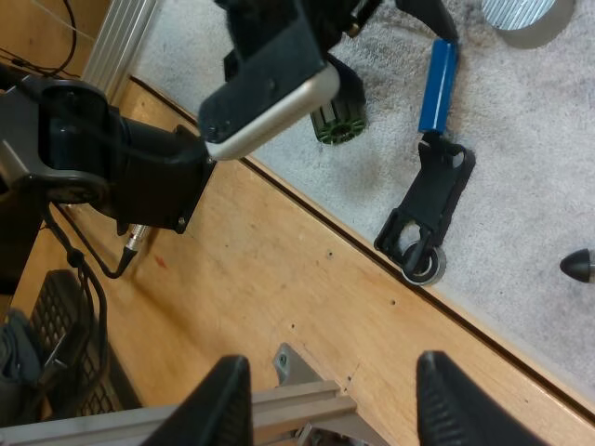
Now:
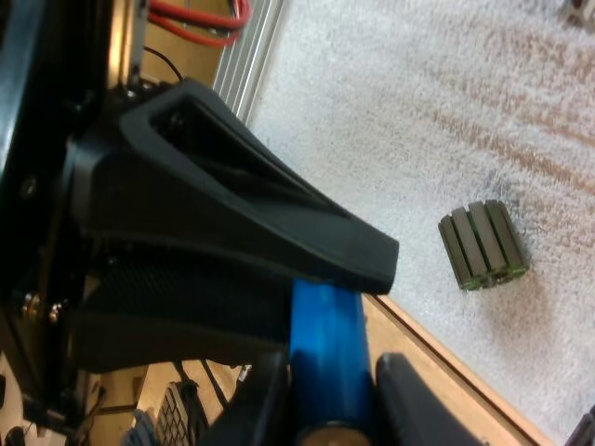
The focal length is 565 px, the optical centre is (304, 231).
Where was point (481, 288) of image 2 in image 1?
[331, 142]
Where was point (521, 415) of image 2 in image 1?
[353, 230]
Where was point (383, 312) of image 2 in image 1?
[259, 176]
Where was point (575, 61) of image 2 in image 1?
out of view
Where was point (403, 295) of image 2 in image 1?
[275, 160]
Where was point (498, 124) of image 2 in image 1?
hidden
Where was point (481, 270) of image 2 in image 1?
[333, 119]
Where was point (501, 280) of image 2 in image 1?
[346, 135]
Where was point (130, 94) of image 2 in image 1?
out of view
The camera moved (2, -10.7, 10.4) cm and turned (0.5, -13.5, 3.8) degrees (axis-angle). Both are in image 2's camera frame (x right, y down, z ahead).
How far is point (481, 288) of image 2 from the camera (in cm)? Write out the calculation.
Match in image 1: (331, 142)
Lens distortion: small
With the camera's turn undone = (331, 142) rotated by (-0.5, 13.5, -3.8) degrees = (462, 138)
Parallax in y = 138 - 288 = -150 px
Pixels from centre = 138 - 231 = -93 px
Depth = (focal length × move down - pixels from centre × move ahead) / parallax = (565 × (-10.7) - (-93) × 10.4) / (-150) = (-6045.5 - (-967.2)) / (-150) = -5078.3 / (-150) = 33.9 cm
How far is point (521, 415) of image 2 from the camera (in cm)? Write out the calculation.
Match in image 1: (353, 230)
Lens distortion: small
With the camera's turn undone = (353, 230) rotated by (-0.5, 13.5, -3.8) degrees = (492, 227)
Parallax in y = 227 - 415 = -188 px
Pixels from centre = 227 - 231 = -4 px
Depth = (focal length × move down - pixels from centre × move ahead) / parallax = (565 × (-10.7) - (-4) × 10.4) / (-188) = (-6045.5 - (-41.6)) / (-188) = -6003.9 / (-188) = 31.9 cm
